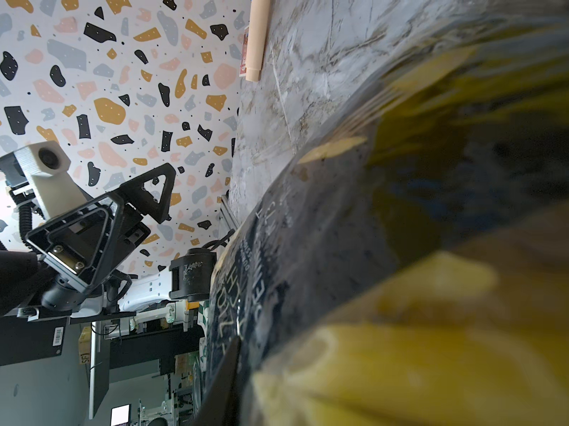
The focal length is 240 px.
- Say which is more distant from the camera: the point at (62, 157) or the point at (237, 353).
- the point at (62, 157)
- Distance of the point at (8, 200) from camera < 14in? Write 1 for yes and 0 for no.
- 0
- Which of the two, the point at (125, 280) or the point at (120, 164), is further from the camera?
- the point at (120, 164)
- Compare the depth of the point at (292, 53) and the point at (238, 170). Which is farther?
- the point at (238, 170)
- What is the direct line distance between the point at (8, 200) and the point at (62, 157)?
- about 20.5in
